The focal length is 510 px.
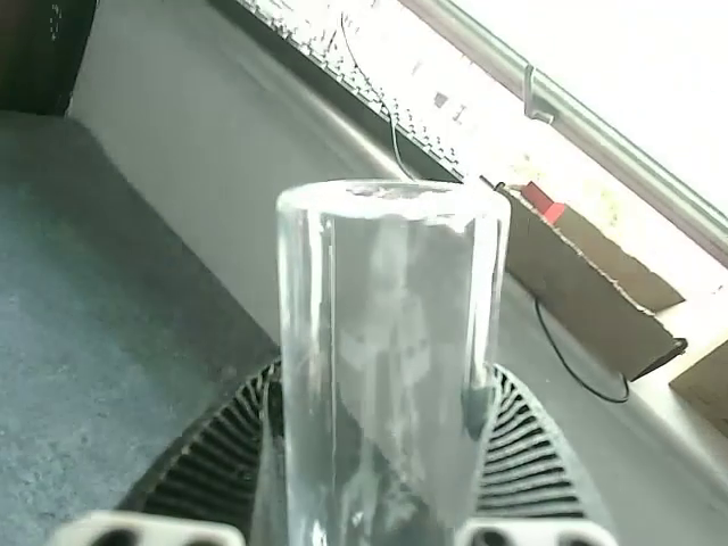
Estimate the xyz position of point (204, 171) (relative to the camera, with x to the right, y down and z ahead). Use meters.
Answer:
(-0.211, -0.125, 0.626)

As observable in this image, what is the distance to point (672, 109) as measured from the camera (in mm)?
513

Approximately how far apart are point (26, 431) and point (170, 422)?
0.114 metres

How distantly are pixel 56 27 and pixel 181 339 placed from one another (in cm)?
45.8

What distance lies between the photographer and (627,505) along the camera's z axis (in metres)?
0.455

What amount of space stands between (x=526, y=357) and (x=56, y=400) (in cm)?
41.7

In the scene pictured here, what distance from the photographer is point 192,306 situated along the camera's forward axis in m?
0.616

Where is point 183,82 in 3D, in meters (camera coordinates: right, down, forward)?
(-0.231, -0.227, 0.613)

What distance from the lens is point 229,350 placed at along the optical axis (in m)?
0.594

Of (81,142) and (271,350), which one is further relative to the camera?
(81,142)

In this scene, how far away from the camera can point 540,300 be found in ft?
1.511

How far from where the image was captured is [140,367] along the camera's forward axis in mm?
513

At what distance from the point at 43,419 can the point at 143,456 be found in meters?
0.085

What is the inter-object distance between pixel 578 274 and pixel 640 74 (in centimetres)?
23.7

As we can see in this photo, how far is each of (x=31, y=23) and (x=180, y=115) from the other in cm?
24.3

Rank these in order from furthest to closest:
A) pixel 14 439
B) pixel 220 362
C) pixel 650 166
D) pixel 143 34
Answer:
pixel 143 34 > pixel 220 362 > pixel 650 166 > pixel 14 439

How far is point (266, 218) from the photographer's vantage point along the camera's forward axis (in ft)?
1.946

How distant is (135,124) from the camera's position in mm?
675

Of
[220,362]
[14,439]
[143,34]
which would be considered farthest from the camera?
[143,34]

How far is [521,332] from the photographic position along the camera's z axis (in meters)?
0.475

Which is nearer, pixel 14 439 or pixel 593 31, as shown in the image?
pixel 14 439

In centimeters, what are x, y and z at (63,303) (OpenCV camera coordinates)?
(-31.7, 3.0, 52.0)
